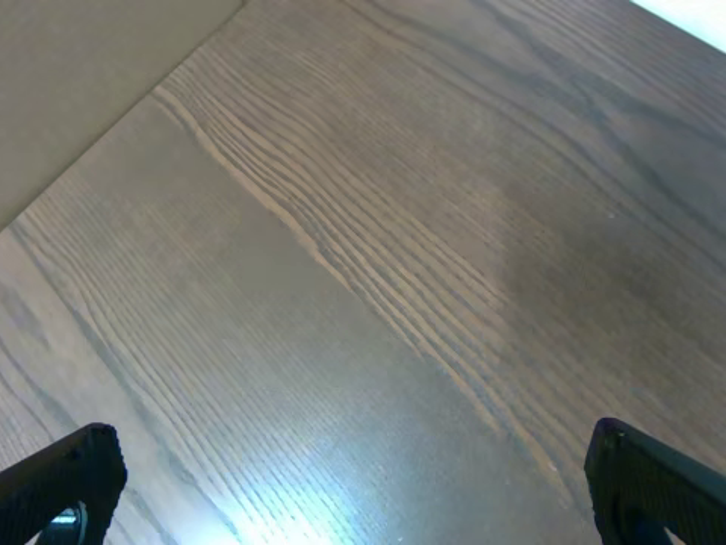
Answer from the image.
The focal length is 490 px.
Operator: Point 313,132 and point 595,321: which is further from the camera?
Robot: Point 313,132
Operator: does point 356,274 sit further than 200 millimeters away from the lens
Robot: Yes
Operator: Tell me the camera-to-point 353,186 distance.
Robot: 429 millimeters
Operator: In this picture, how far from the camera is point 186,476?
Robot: 379 millimeters
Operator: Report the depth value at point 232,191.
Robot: 445 millimeters
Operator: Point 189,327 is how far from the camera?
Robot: 413 millimeters
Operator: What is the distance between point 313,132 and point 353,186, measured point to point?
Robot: 68 millimeters
